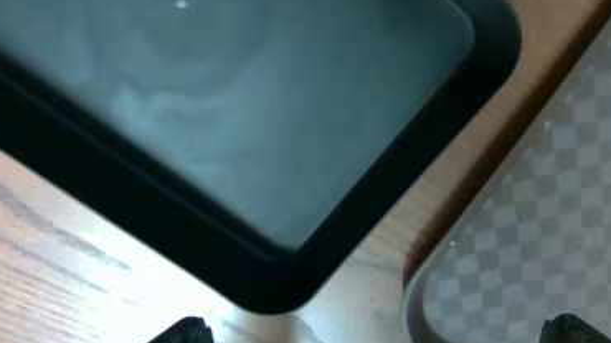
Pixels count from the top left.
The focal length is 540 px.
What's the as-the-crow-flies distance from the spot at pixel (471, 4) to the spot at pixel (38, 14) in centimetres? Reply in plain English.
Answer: Close to 20.4 centimeters.
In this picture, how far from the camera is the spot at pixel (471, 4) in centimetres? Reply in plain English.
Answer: The spot at pixel (471, 4) sits about 24.4 centimeters away.
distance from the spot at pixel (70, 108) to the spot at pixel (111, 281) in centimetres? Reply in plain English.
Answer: It comes to 9.7 centimeters.
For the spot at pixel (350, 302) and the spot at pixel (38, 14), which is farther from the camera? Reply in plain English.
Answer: The spot at pixel (350, 302) is the more distant one.
